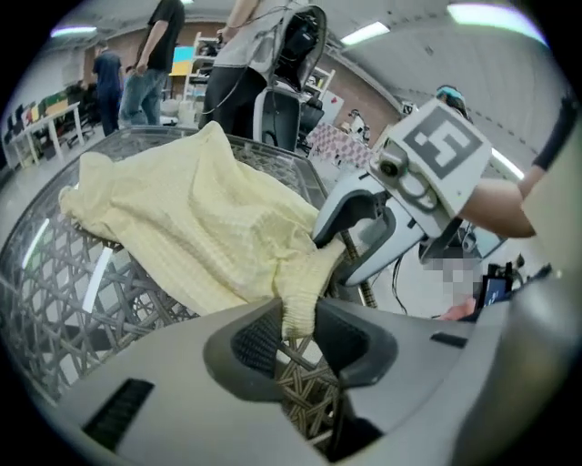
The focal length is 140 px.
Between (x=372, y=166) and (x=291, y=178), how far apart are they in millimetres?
213

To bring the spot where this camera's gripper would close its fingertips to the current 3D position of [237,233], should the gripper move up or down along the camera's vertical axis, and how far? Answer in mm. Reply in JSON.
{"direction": "up", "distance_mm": 52}

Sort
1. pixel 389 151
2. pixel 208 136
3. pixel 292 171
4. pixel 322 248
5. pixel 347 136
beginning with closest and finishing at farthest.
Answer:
1. pixel 389 151
2. pixel 322 248
3. pixel 208 136
4. pixel 292 171
5. pixel 347 136

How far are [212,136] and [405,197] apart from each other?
329 mm

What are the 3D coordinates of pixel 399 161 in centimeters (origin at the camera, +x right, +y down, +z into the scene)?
(9.2, -6.1, 9.4)

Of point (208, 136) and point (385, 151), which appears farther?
point (208, 136)

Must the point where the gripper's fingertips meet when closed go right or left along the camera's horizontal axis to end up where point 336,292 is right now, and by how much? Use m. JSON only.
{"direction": "right", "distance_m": 0.048}

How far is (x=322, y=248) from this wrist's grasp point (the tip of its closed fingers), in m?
0.069

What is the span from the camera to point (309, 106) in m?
2.179

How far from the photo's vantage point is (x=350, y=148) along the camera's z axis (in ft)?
4.710

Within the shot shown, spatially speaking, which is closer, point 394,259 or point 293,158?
point 394,259

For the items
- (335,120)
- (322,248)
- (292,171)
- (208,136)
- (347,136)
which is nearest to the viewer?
(322,248)

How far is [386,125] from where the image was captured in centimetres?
326.7

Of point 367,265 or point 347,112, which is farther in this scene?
point 347,112

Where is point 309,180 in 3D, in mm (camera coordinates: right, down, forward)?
(41, -131, 336)

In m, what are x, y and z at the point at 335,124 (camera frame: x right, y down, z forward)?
(1.185, -3.076, 3.254)

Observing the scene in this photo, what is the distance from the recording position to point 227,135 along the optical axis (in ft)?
1.066

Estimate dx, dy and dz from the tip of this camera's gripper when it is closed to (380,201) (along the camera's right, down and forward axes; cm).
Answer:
(8.7, -8.7, 2.5)

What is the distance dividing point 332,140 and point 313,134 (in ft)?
1.752

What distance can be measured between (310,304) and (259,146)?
414 millimetres

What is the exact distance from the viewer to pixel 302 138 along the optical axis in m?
2.505

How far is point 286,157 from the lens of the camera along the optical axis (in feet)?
1.255

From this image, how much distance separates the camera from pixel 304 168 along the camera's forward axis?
0.370 m

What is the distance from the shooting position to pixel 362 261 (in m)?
0.127

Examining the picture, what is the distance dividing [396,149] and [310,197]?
0.201 m

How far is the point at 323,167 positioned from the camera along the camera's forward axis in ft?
5.216

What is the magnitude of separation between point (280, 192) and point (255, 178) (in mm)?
49
